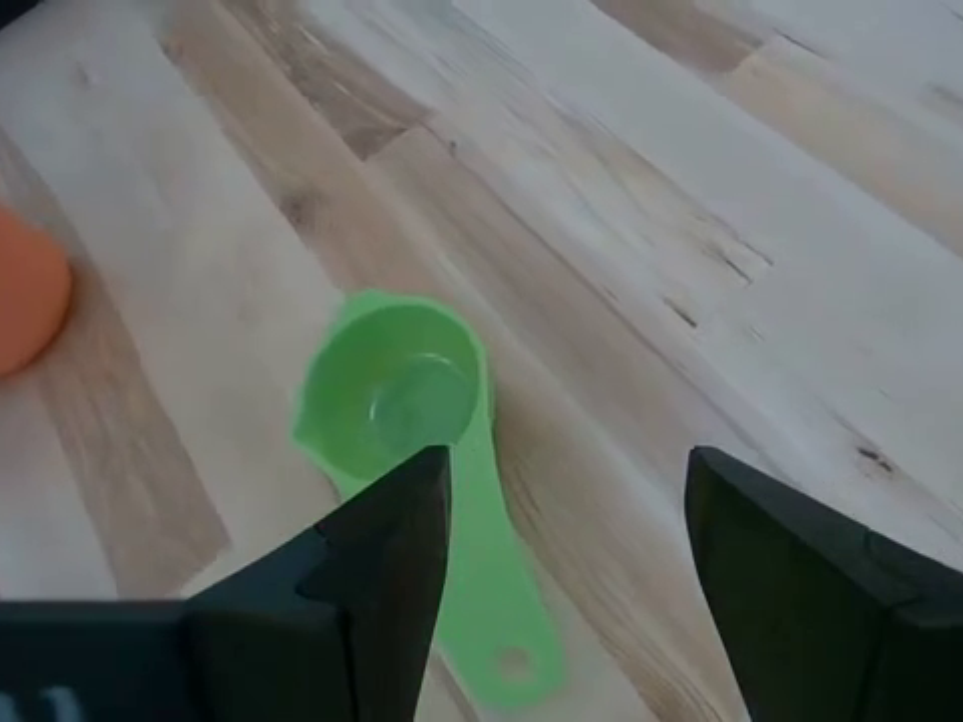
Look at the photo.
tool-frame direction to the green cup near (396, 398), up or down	down
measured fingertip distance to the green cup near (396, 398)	14.5 cm
